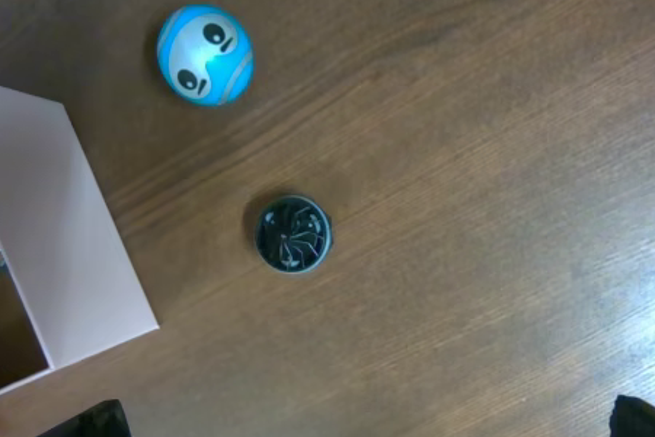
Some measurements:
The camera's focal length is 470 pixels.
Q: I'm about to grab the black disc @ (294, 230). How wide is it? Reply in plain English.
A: About 51 mm across.
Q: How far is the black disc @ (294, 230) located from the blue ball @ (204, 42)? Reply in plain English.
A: Straight line: 126 mm.
